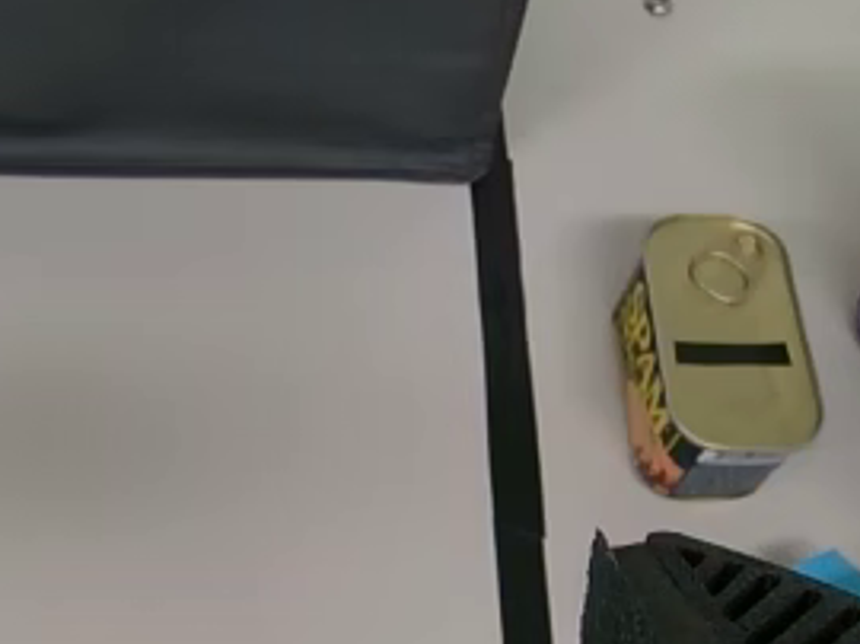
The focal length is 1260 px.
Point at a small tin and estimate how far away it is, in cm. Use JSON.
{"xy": [724, 384], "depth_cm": 45.1}
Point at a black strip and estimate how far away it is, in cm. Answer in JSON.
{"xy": [511, 384], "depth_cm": 50.3}
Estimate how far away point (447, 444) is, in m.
0.490
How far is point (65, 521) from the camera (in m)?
0.474
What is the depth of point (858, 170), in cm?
55.3
